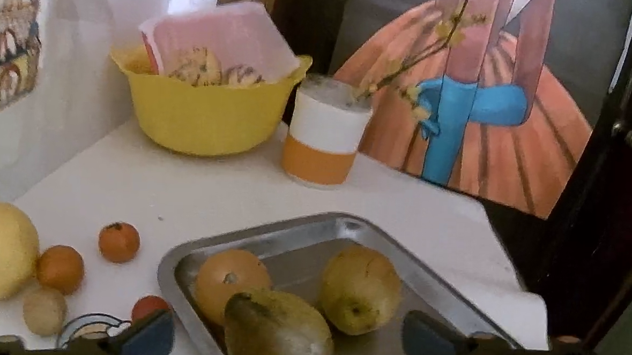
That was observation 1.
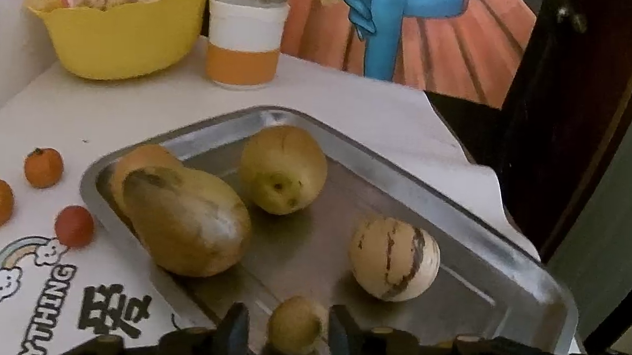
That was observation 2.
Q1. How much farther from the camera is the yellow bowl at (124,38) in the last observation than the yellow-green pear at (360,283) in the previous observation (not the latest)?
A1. 8.7 centimetres

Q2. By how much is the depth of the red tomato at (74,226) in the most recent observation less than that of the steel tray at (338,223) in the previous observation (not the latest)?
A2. 15.3 centimetres

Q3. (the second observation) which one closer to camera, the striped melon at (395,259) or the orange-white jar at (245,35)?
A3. the striped melon

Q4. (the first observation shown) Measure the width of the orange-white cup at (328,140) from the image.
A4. 7.6 centimetres

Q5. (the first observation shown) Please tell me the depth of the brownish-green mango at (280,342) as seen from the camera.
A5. 17.2 centimetres

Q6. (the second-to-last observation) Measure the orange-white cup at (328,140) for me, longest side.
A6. 11.4 centimetres

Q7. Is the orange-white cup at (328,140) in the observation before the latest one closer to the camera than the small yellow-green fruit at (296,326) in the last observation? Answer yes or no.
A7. no

